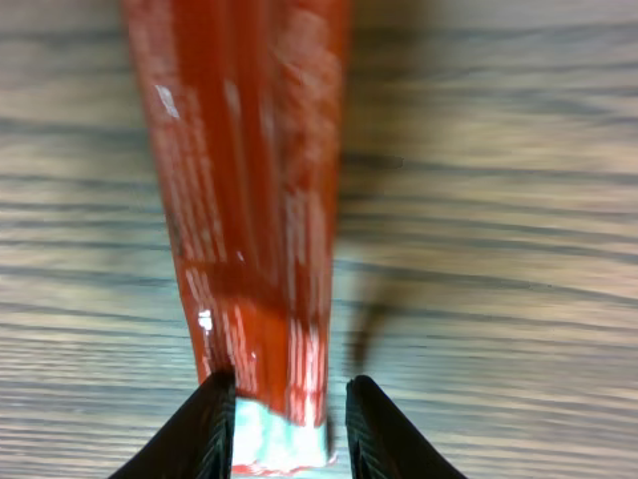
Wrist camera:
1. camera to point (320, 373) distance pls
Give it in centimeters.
9.8 centimeters
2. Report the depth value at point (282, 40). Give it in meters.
0.063 meters
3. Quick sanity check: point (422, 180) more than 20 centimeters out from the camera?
no
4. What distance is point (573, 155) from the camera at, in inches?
3.0 inches
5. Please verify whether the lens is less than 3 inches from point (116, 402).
no
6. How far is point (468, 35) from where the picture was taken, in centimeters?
6.5 centimeters
